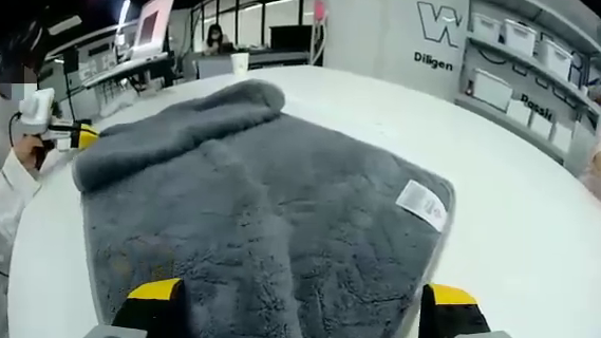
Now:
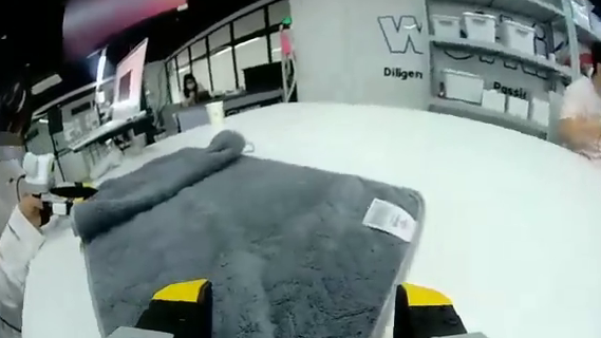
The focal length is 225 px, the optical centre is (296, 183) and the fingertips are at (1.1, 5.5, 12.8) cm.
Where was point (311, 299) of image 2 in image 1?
[340, 277]
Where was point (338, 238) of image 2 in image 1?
[372, 214]
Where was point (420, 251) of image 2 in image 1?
[450, 244]
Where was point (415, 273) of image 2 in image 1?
[444, 265]
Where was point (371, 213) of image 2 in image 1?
[405, 194]
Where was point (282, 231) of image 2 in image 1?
[314, 197]
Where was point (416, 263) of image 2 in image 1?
[445, 255]
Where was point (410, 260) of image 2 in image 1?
[440, 251]
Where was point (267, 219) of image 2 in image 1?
[299, 180]
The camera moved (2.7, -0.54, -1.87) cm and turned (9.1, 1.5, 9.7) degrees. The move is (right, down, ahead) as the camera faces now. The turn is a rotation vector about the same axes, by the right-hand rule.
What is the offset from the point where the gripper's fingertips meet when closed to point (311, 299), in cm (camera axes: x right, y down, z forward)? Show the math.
In image 1: (340, 277)
Lens distortion: too large to triangulate
Estimated depth ≈ 13.9 cm
Right of the camera ≈ 1.0 cm
Down from the camera ≈ 7.9 cm
From the fingertips = (right, down, depth) − fingertips = (1.0, 7.9, 13.9) − (1.1, 5.5, 12.8) = (-0.1, 2.4, 1.1) cm
Between the fingers? no
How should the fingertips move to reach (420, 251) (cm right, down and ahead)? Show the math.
In image 1: (450, 244)
Lens distortion: too large to triangulate
Estimated depth ≈ 16.8 cm
Right of the camera ≈ 10.9 cm
Down from the camera ≈ 5.9 cm
From the fingertips = (right, down, depth) − fingertips = (10.9, 5.9, 16.8) − (1.1, 5.5, 12.8) = (9.8, 0.4, 4.0) cm
Between the fingers? no
